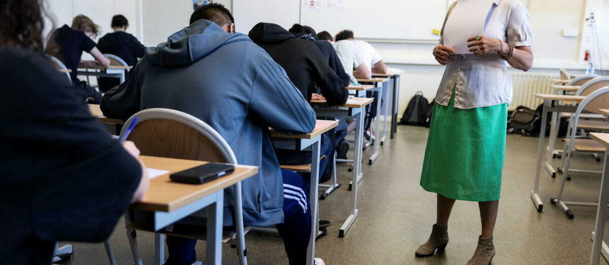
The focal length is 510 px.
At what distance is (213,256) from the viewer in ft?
3.56

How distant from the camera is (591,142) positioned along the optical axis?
11.4 ft

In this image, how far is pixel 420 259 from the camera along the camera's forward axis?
232cm

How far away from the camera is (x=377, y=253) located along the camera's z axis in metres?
2.38

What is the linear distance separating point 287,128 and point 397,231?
133 cm

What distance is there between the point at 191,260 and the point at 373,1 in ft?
19.5

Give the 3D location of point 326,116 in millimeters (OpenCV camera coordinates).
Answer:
(117, -87, 2713)

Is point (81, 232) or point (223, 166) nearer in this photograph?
point (81, 232)

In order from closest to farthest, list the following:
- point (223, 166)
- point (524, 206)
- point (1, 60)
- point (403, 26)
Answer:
point (1, 60) → point (223, 166) → point (524, 206) → point (403, 26)

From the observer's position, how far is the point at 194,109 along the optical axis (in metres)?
1.44

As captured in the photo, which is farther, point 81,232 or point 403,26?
point 403,26

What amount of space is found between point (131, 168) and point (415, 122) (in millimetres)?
6467

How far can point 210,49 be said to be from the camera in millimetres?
1486

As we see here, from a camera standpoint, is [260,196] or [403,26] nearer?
[260,196]

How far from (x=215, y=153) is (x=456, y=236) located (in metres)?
1.75

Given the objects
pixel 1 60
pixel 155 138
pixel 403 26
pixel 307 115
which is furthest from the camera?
pixel 403 26

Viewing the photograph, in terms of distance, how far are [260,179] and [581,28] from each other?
6.47 meters

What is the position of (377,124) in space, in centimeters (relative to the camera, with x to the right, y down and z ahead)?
(71, -8, 502)

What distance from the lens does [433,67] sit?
7145mm

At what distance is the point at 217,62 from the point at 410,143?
4.29 metres

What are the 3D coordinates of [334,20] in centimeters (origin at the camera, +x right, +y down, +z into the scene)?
(42, -161, 735)

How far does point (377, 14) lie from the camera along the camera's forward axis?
7172 mm

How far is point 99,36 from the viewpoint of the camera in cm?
752
